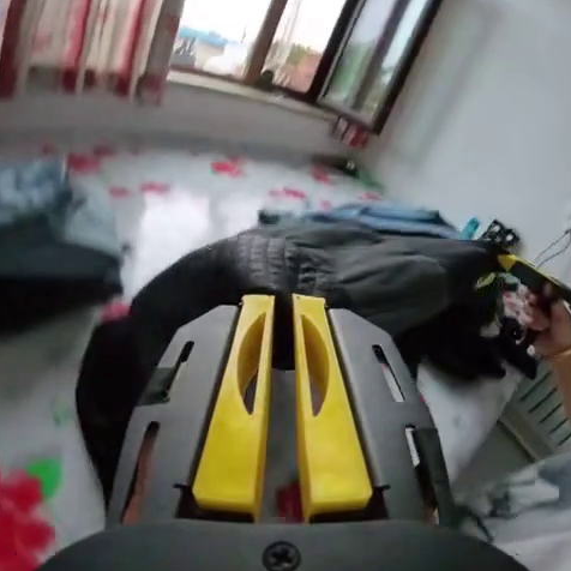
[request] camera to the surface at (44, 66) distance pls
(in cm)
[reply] 122.9 cm
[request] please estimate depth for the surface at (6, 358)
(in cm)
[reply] 57.7 cm
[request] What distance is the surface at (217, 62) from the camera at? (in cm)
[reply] 190.8 cm
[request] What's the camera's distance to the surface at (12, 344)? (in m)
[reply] 0.607 m
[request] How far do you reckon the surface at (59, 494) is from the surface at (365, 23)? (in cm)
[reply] 301.3 cm
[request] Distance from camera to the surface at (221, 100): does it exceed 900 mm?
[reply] yes
